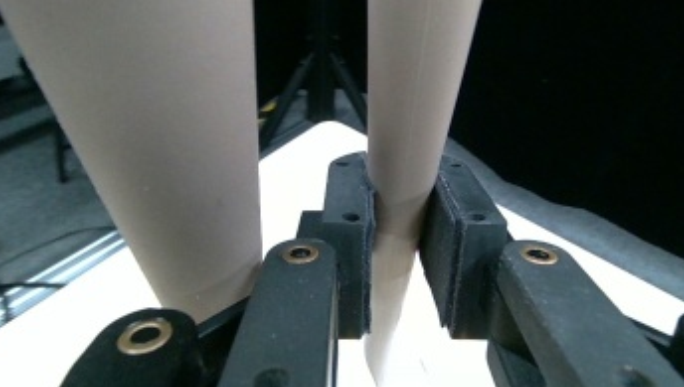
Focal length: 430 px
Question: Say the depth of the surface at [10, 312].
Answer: 1091 mm

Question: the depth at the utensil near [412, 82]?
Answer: 75 mm

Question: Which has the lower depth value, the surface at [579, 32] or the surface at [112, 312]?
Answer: the surface at [112, 312]

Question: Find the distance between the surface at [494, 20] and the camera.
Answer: 1133 mm

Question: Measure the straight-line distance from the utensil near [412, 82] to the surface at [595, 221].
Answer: 1485 mm

